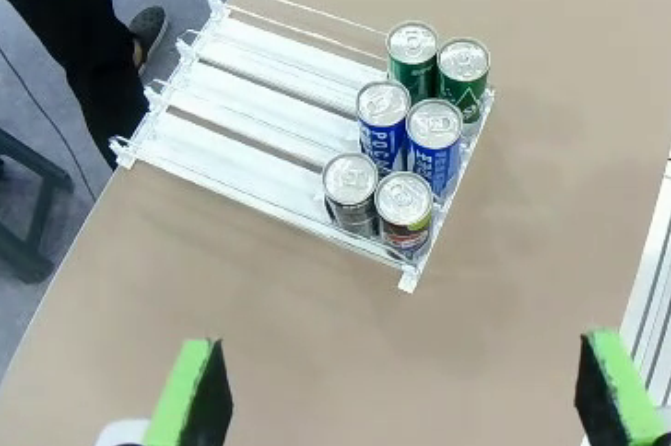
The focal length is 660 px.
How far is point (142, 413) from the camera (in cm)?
61.5
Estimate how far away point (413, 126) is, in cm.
59.8
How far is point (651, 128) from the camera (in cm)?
75.8
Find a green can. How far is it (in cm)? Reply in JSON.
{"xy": [465, 61], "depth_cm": 63.1}
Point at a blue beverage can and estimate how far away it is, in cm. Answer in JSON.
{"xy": [432, 124], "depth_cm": 60.0}
